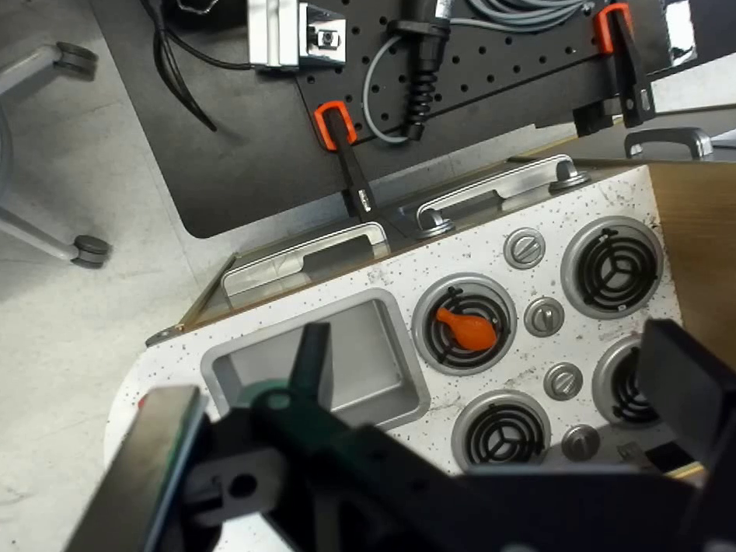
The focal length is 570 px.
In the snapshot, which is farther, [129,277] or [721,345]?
[129,277]

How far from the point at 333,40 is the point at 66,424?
114.6 cm

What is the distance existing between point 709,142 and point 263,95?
18.24 inches

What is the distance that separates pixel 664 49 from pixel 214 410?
63.5cm

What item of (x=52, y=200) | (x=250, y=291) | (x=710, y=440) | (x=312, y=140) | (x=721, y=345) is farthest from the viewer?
(x=52, y=200)

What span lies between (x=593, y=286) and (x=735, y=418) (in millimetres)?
630

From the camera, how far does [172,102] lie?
0.501 metres

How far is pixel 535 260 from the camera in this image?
68.5 centimetres

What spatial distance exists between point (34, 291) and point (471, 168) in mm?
952

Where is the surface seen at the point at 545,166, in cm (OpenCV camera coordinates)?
(24.7, -15.2, 78.5)

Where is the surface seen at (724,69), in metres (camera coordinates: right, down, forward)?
(0.792, -0.459, 1.236)

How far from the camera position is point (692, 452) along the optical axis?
133mm

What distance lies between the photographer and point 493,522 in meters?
0.074

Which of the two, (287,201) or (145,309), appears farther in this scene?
(145,309)

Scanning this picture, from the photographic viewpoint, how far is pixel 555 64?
1.755 feet

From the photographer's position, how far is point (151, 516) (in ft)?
0.275

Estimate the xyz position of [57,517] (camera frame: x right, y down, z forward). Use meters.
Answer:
(-0.705, 0.551, 1.332)

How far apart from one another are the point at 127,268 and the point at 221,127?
32.01 inches

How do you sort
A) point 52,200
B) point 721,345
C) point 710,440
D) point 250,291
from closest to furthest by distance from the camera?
1. point 710,440
2. point 721,345
3. point 250,291
4. point 52,200

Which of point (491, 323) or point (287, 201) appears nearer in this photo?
point (287, 201)

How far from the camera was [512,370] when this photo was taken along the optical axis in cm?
71.0

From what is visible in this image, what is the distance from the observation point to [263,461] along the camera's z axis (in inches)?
4.45

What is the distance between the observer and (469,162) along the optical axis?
1.211 meters
